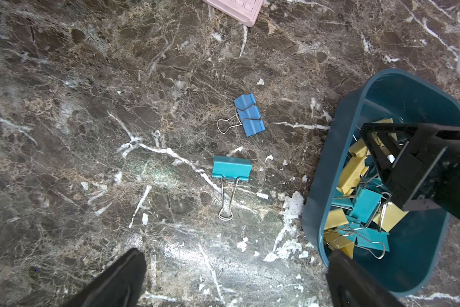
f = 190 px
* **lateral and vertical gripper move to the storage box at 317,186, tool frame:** Right by 10.9 centimeters / down by 6.6 centimeters
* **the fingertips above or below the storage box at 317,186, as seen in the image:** Below
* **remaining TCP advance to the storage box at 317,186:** 14.2 centimeters
